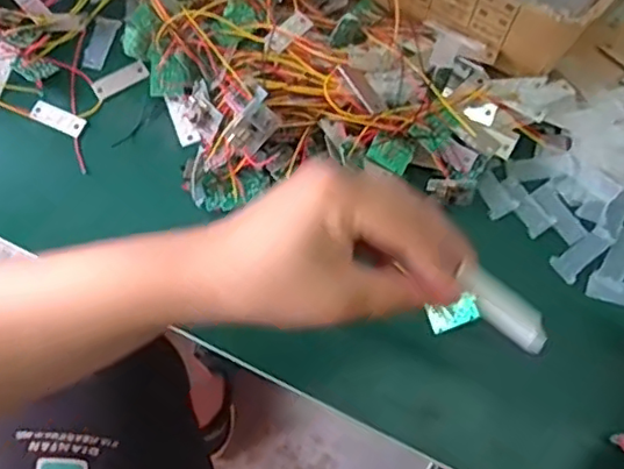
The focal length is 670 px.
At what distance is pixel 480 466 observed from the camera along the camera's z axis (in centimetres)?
47.3

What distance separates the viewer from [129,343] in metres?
0.37

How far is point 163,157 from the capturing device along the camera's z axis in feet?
1.73

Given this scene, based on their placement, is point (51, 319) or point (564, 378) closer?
point (51, 319)

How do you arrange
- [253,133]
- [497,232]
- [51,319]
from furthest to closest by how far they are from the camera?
[497,232]
[253,133]
[51,319]

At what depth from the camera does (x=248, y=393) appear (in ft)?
3.97

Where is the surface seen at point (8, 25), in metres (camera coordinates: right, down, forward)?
(-0.249, -0.172, 0.531)

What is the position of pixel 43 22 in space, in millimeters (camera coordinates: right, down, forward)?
(-225, -177, 543)

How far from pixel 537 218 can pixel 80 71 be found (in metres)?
0.38

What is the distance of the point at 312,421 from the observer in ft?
3.98

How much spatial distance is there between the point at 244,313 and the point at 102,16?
1.131 ft

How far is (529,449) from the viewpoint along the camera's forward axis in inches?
18.57

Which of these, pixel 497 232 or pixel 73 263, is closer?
pixel 73 263

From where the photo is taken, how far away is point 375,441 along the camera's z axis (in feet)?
4.00

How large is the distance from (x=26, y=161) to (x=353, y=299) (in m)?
0.33

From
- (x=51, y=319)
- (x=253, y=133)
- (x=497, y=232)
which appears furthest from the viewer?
(x=497, y=232)

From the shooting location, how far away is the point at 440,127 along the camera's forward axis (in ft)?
1.66

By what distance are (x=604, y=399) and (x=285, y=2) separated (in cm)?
37.9

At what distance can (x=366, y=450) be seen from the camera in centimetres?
121.7

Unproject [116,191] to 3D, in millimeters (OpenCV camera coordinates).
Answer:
(-154, -34, 522)

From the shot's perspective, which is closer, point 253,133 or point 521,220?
point 253,133

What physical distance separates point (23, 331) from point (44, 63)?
0.27 meters

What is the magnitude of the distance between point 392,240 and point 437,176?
0.19 meters
